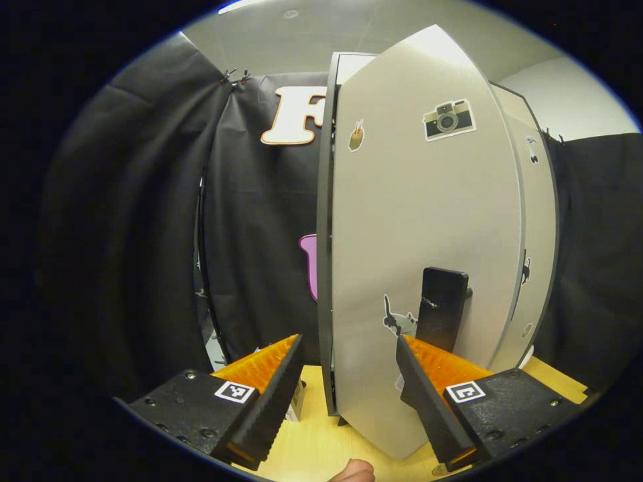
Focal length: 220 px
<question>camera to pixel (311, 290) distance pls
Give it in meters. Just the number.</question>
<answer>0.67</answer>
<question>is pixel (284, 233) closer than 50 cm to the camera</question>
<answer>No.</answer>
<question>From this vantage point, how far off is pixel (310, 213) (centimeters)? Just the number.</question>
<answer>64</answer>
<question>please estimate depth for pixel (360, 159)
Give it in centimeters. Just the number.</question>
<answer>25</answer>
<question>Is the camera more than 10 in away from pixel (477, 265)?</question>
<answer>No.</answer>
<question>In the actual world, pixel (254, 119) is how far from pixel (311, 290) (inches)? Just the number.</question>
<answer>27</answer>
